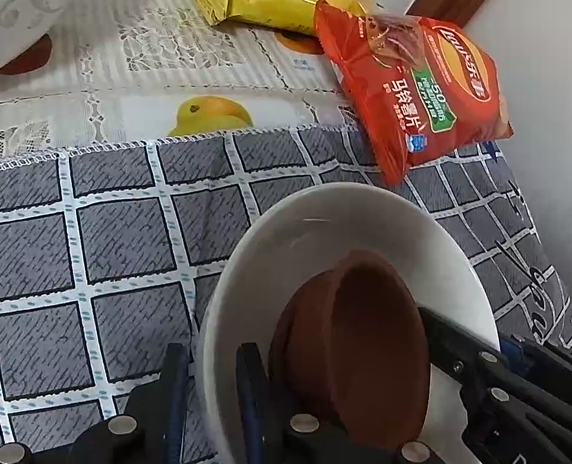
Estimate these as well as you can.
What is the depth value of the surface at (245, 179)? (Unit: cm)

17

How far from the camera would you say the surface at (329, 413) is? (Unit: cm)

9

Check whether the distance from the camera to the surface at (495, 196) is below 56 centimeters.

yep

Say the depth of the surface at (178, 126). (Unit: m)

0.17

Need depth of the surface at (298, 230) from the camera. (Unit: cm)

12

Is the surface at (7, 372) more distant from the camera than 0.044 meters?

yep

